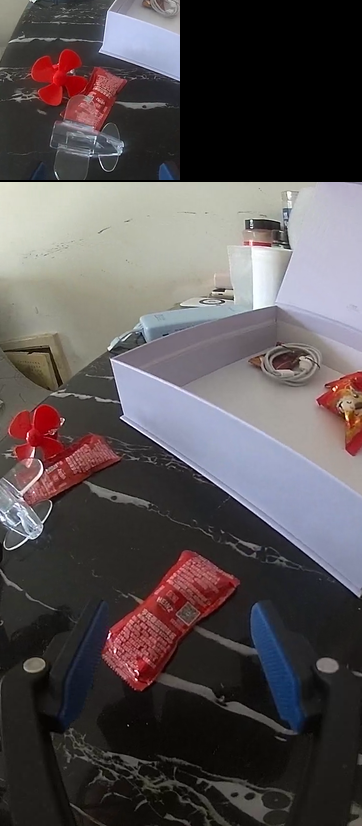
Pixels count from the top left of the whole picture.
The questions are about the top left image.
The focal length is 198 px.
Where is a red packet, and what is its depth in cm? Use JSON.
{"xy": [98, 99], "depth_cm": 18.7}
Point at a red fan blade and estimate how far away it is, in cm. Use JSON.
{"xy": [58, 80], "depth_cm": 17.7}
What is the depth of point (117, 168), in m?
0.16
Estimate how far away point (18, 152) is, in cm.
15.9
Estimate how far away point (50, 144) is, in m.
0.17
